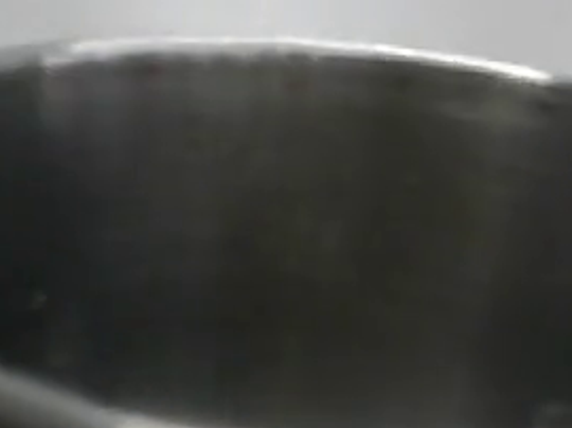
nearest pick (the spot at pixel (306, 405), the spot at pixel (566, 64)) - The spot at pixel (306, 405)
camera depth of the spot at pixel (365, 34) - 298 mm
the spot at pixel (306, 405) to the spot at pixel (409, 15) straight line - 178 mm
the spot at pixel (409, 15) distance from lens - 300 mm
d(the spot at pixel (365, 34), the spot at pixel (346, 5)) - 11 mm
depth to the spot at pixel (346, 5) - 292 mm
